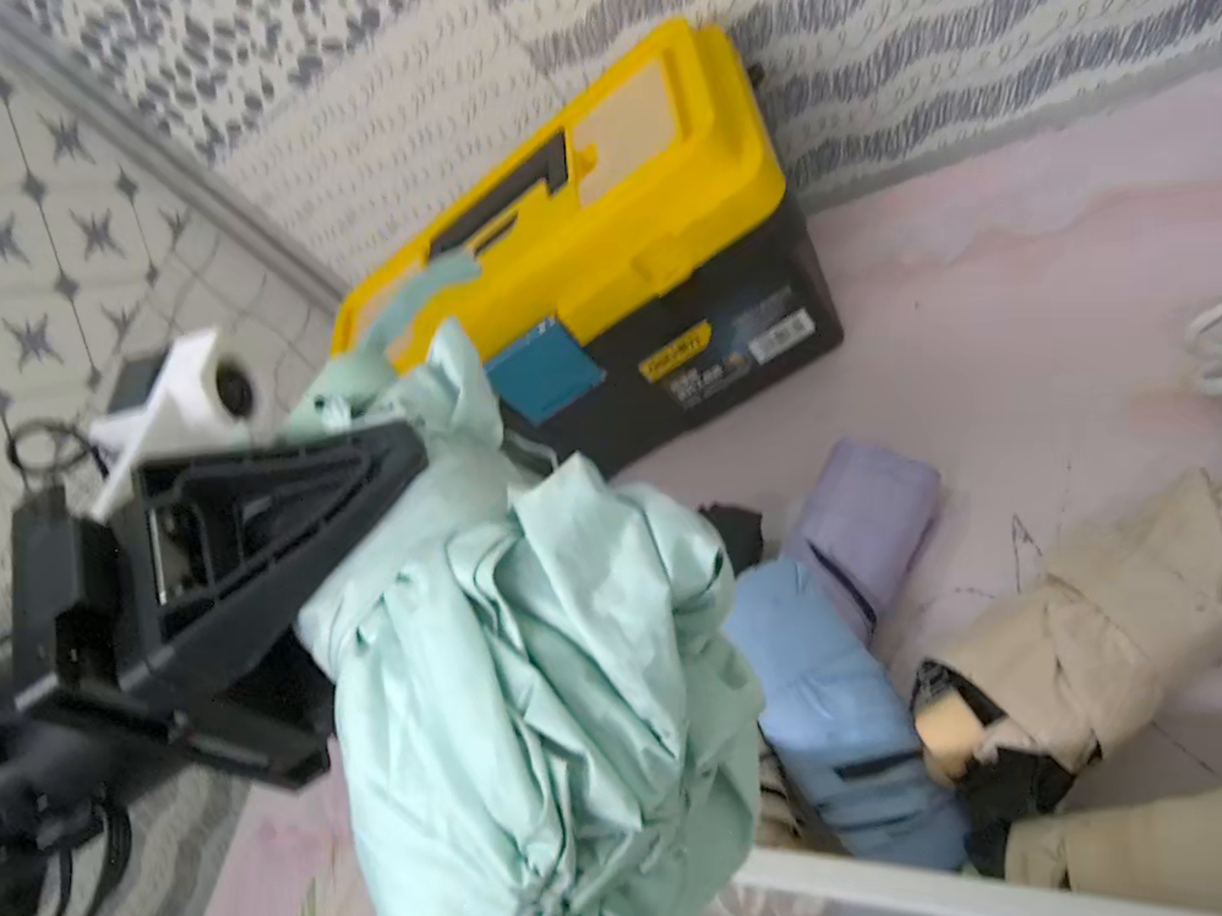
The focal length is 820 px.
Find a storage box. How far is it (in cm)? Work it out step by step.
Pixel: (648, 303)
Edge pixels: (505, 164), (719, 411)
Span in pixels = √((719 - 505)² + (411 - 164)²) = 327 px
Real span ≈ 21.7 cm
Depth = focal length · real span / span in pixels = 820 · 21.7 / 327 = 54.4 cm
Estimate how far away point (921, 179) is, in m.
0.581
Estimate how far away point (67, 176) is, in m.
0.751
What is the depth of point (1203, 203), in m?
0.448
